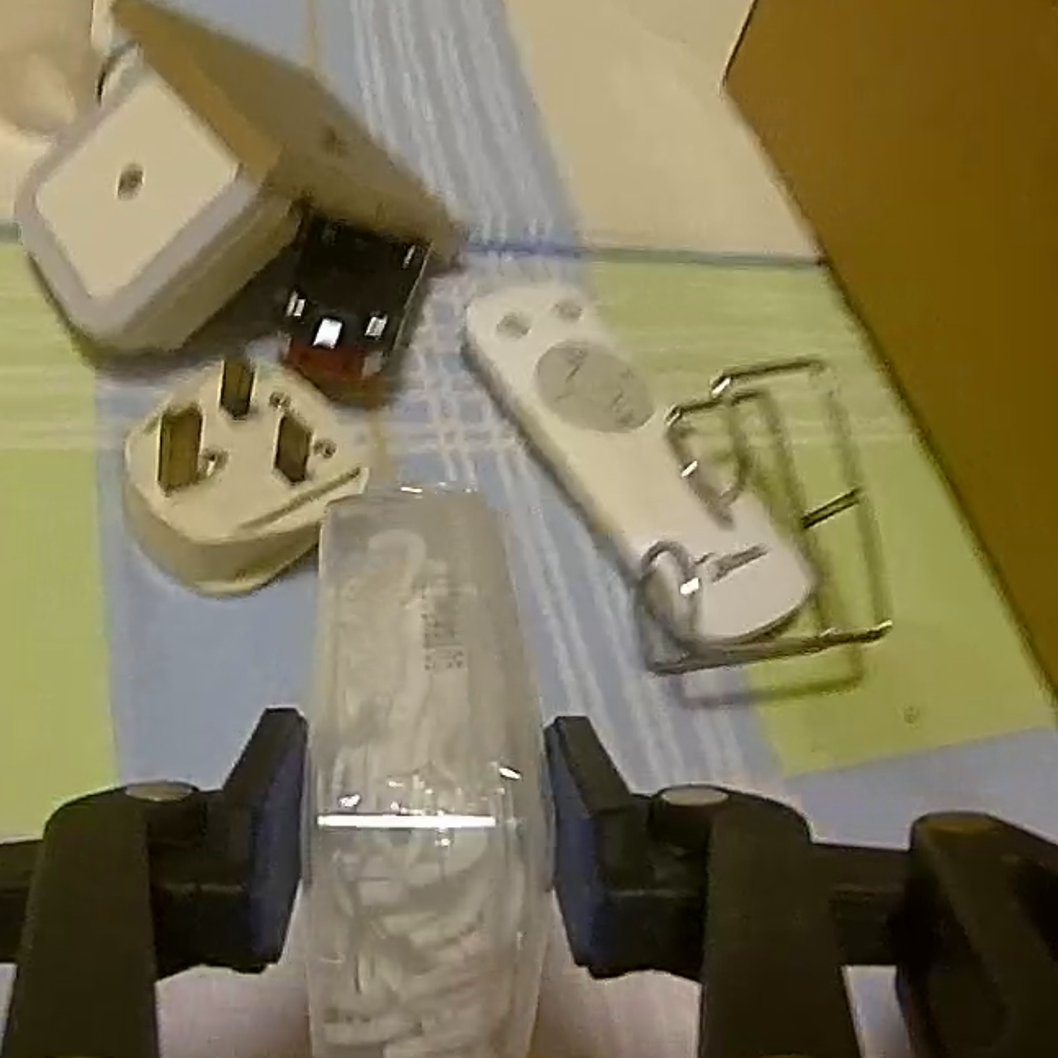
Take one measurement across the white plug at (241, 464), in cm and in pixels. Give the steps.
Physical size ≈ 5.7 cm
Opposite edges: (157, 568), (310, 382)
Size in the image = √((310 - 157)² + (568 - 382)²) = 241 px
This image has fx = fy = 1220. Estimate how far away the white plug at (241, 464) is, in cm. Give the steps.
Distance = focal length × physical size / size in the image = 1220 × 5.7 / 241 = 28.9 cm
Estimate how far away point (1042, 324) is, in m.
0.29
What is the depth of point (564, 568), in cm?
29.3
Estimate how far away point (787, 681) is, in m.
0.28
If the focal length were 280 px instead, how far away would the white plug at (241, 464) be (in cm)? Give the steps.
Distance = focal length × physical size / size in the image = 280 × 5.7 / 241 = 6.6 cm
